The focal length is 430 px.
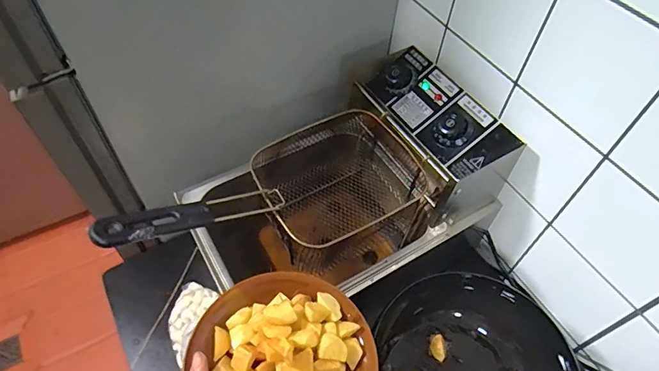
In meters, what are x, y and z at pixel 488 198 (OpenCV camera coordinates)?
(0.242, 0.020, 0.657)

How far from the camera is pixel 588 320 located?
0.66 meters

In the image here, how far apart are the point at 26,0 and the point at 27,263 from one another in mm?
1388

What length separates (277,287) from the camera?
0.48 m

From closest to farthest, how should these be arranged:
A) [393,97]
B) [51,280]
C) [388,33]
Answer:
[393,97] < [388,33] < [51,280]

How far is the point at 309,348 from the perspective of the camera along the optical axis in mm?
412

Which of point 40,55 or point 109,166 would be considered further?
point 109,166

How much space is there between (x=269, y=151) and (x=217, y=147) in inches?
7.35

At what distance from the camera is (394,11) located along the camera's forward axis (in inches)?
28.61

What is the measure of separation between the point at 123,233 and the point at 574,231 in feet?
1.90

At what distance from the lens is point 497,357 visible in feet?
1.86

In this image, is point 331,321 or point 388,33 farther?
point 388,33

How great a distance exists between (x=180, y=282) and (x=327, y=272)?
11.47 inches

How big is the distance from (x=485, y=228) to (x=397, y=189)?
178 mm

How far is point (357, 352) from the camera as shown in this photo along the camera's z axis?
1.449 ft

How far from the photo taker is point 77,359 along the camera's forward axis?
138.1 centimetres

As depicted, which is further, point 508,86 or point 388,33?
point 388,33

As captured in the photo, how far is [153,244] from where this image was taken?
0.82 metres

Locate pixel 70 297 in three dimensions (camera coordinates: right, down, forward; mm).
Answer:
(-879, 381, 1465)

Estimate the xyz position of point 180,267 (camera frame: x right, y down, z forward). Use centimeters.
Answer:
(-26.3, 14.5, 75.9)

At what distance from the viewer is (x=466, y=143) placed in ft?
1.97

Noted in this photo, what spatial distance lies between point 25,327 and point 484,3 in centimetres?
158.8

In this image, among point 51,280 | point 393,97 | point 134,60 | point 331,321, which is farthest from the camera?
point 51,280
